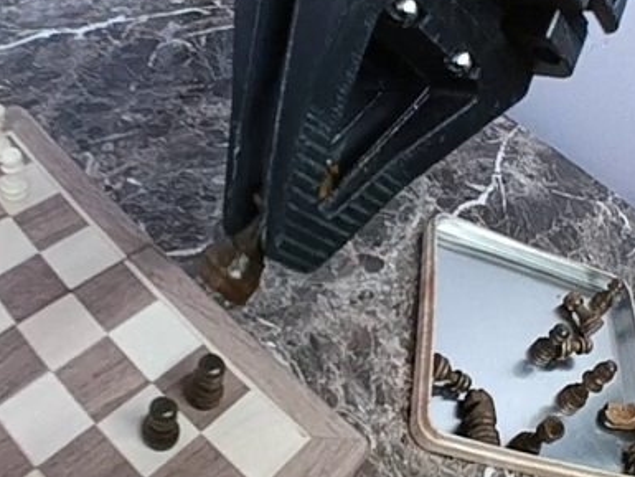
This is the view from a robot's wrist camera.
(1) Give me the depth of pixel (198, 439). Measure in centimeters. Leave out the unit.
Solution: 21.5
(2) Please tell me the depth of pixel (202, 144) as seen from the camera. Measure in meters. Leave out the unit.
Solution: 0.377
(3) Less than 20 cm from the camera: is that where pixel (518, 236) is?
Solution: no
